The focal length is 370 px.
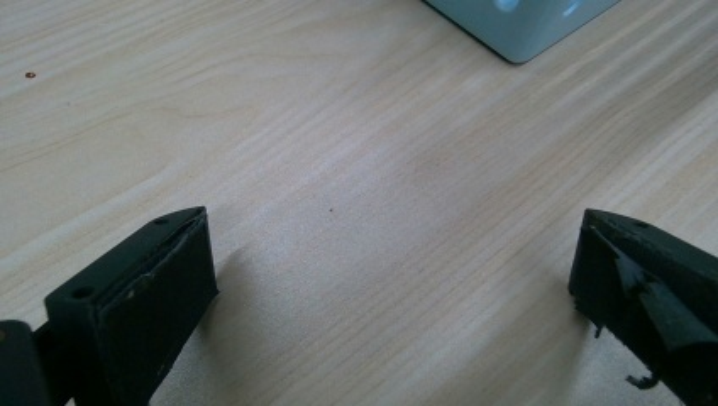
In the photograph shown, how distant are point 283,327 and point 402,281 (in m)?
0.04

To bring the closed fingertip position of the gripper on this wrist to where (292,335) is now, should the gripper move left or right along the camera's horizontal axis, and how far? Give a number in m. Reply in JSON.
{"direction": "left", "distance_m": 0.032}

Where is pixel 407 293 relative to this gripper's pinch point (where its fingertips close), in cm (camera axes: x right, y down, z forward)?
(0.7, 2.4, 1.3)

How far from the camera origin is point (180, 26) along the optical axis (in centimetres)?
18.3

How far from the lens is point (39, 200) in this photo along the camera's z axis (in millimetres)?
141

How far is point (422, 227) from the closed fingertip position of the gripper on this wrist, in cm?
2.8

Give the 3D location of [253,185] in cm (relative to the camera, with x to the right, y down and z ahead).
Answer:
(-4.2, -0.7, 14.4)

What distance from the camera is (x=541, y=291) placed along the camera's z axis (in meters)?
0.13

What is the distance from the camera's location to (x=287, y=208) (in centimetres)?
14.0

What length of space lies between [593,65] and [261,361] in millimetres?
195

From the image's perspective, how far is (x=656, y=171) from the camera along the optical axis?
0.15 m

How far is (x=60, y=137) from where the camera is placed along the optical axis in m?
0.15

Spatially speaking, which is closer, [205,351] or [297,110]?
[205,351]

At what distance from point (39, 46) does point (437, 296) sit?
21.6cm

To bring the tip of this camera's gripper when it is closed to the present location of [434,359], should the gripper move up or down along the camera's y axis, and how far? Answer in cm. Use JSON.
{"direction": "down", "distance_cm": 4.3}

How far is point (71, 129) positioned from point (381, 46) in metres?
0.14

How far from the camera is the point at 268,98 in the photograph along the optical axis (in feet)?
0.54

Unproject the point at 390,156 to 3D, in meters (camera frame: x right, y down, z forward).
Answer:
(0.013, -0.019, 0.151)

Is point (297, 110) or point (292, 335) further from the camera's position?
point (297, 110)

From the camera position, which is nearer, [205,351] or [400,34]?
[205,351]

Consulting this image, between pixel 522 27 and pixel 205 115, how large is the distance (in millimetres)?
143

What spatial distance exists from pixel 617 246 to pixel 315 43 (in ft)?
0.50

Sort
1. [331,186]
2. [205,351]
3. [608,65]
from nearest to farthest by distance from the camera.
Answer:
[205,351] < [331,186] < [608,65]

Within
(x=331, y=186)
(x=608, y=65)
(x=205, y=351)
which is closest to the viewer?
(x=205, y=351)

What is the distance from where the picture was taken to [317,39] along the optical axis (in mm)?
180

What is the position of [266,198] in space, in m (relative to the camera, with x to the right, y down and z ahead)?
(-0.036, -0.002, 0.142)

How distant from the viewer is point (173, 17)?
0.19m
